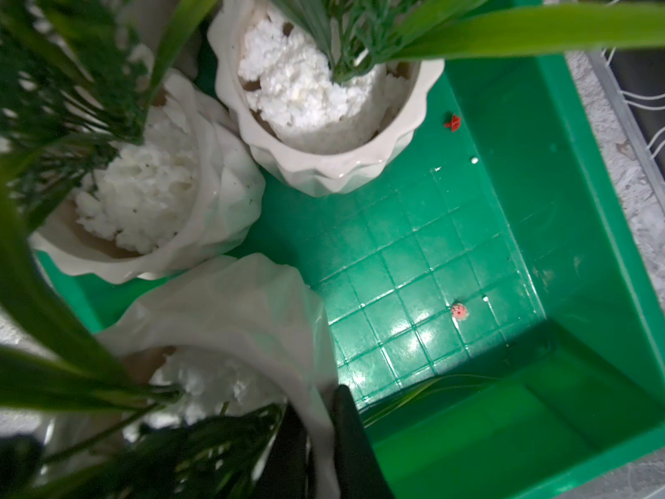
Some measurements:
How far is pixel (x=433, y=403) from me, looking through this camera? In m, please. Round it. 0.20 m
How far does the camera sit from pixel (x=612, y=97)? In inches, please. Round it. 8 in
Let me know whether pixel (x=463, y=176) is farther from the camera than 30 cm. no
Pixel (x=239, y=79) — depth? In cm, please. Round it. 11 cm
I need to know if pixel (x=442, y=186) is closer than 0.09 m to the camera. no
